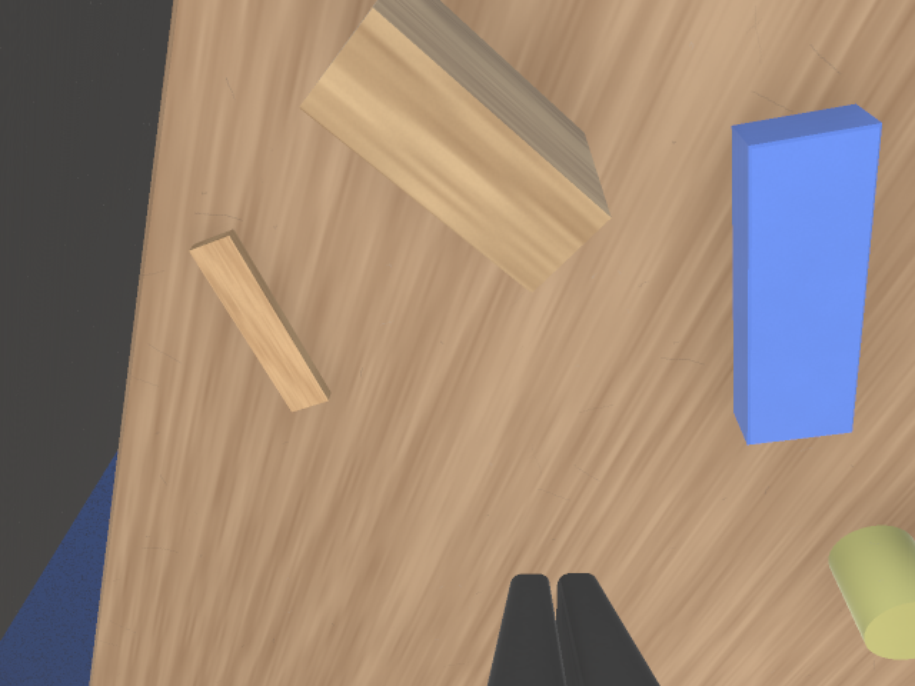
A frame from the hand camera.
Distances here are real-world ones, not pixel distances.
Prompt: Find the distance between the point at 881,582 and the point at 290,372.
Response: 23.9 cm

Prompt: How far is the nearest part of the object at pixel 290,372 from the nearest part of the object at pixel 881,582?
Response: 22.0 cm

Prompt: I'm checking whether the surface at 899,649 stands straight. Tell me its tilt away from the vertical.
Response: 90°

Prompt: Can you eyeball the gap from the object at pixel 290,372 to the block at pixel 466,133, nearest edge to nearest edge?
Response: 7.2 cm

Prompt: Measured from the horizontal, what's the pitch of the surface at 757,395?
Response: 3°

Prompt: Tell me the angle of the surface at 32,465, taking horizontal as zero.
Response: 90°

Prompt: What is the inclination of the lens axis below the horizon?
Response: 57°

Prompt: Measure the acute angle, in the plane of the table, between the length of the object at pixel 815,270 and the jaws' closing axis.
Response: 81°

